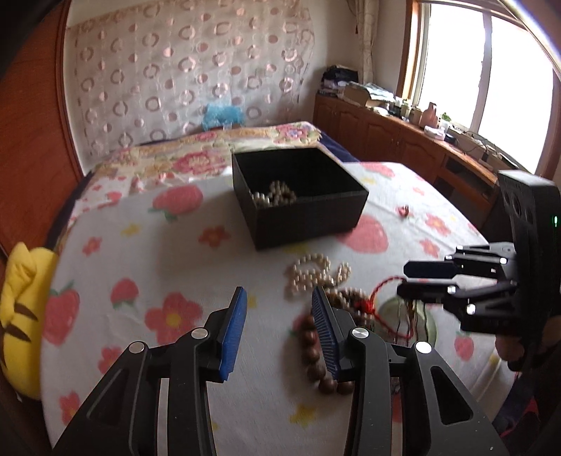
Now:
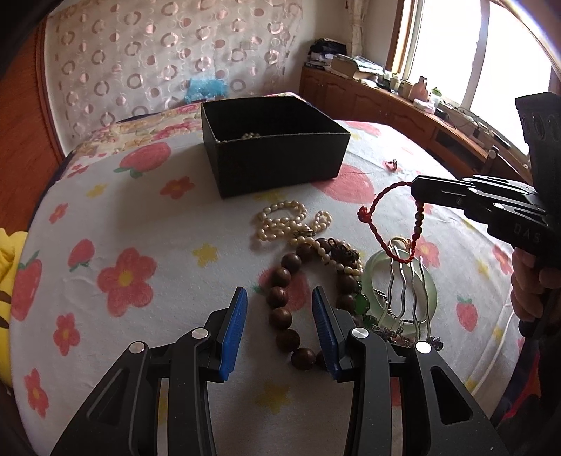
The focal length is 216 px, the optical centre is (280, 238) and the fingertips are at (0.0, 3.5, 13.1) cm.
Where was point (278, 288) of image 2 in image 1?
[308, 332]
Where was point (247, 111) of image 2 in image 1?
[274, 162]
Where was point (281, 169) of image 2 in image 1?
[309, 226]
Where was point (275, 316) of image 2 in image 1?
[307, 354]
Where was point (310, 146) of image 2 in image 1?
[334, 206]
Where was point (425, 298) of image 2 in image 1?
[425, 335]
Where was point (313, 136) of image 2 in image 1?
[337, 199]
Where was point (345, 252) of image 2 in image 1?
[362, 299]
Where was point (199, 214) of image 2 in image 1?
[237, 264]
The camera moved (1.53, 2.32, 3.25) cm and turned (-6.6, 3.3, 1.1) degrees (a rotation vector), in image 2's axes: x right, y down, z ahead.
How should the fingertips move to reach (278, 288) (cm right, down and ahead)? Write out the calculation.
Match in image 1: (308, 332)
Lens distortion: too large to triangulate
Depth by eye ~ 12.9 cm
Right of the camera = (x - centre x) * depth / focal length = (278 - 280) * 12.9 / 216 = -0.1 cm
Down from the camera = (y - centre y) * depth / focal length = (288 - 238) * 12.9 / 216 = 3.0 cm
Offset = (right, down, depth) - fingertips = (-0.1, 3.0, 12.9) - (0.0, 3.5, 13.1) = (-0.1, -0.5, -0.2) cm
Between the fingers? yes
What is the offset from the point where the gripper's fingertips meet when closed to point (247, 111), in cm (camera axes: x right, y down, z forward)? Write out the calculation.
Match in image 1: (274, 162)
Lens distortion: too large to triangulate
Depth by eye ~ 23.8 cm
Right of the camera ~ -4.2 cm
Down from the camera ~ -16.2 cm
Offset = (right, down, depth) - fingertips = (-4.2, -16.2, 23.8) - (0.0, 3.5, 13.1) = (-4.2, -19.7, 10.7) cm
Between the fingers? no
